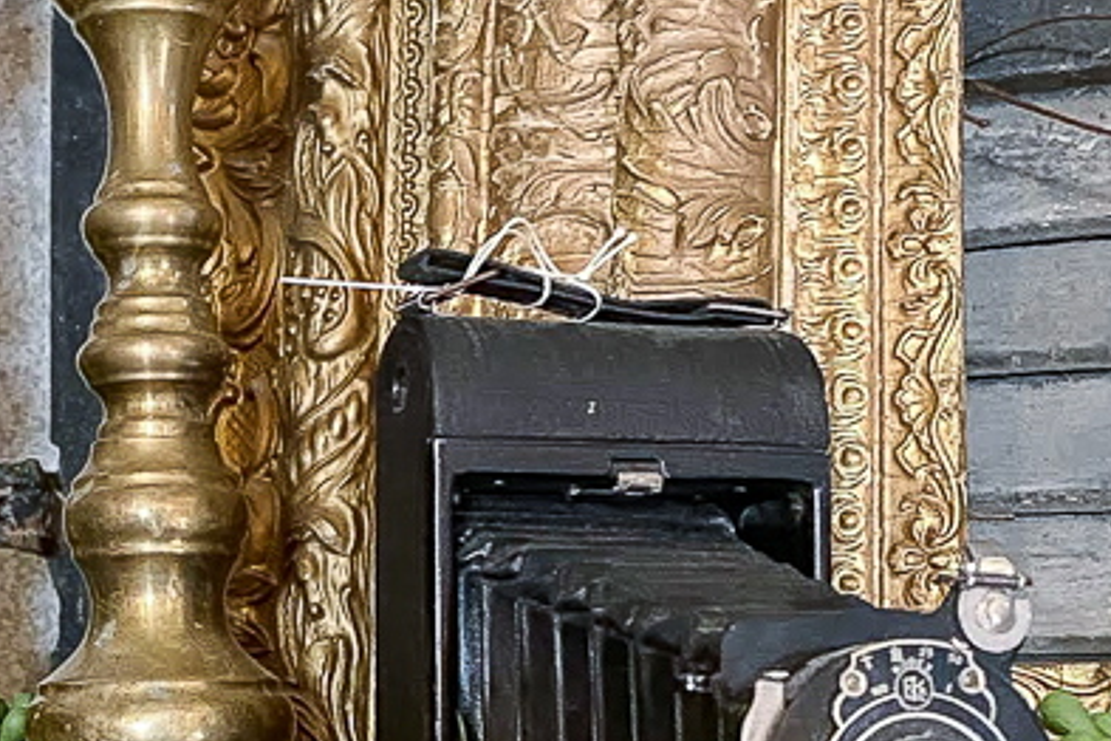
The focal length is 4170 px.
- So how far is the brass candlestick located at (x=156, y=507) from the white string tie located at (x=487, y=270)?
- ~0.09 m.
- Report the depth value at pixel (x=942, y=46).
- ~0.93 m.
- I want to know how far the brass candlestick located at (x=156, y=507) is from the camera.
- ~0.88 m.
